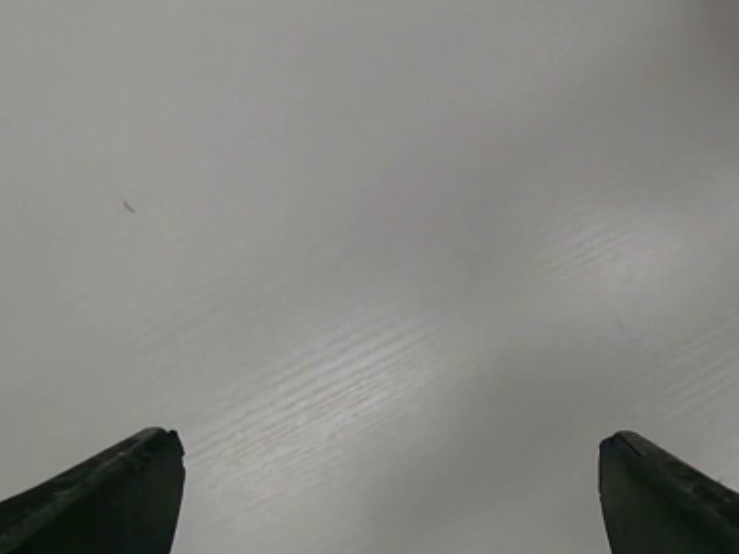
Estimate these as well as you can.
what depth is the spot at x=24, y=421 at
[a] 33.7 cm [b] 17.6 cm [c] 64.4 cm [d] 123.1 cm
a

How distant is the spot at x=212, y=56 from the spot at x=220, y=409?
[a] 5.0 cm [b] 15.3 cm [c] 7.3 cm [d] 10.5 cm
b

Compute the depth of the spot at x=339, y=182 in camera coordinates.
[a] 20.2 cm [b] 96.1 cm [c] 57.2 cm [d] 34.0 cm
d

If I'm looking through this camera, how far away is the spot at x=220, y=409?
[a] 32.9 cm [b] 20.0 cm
a

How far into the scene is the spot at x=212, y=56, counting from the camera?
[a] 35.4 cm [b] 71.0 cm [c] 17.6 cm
a

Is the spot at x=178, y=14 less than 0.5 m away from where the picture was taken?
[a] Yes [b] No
a

